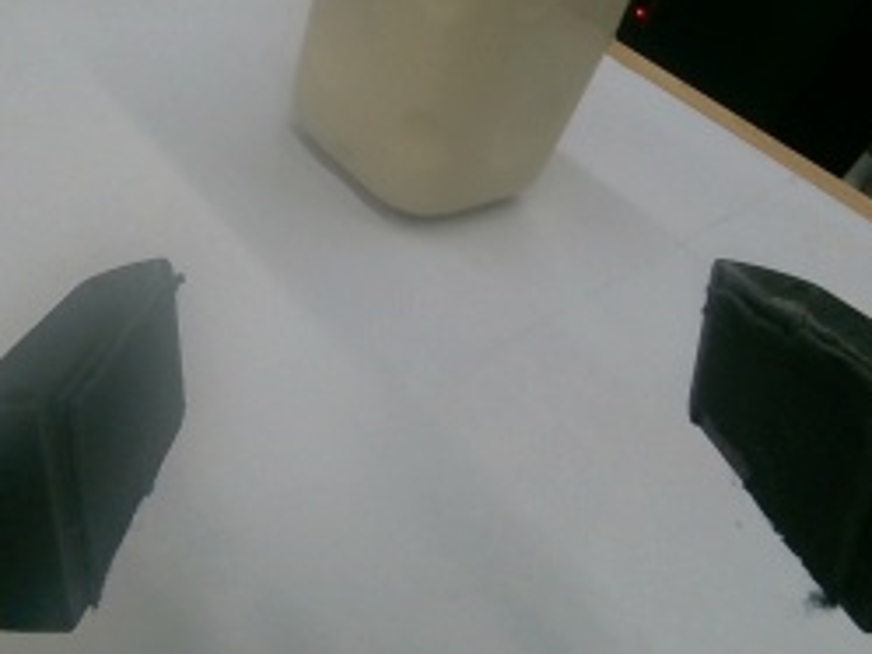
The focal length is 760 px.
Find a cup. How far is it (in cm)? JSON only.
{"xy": [460, 33], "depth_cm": 21.5}
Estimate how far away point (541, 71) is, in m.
0.236
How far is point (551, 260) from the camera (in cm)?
27.4
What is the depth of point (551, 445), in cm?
20.5
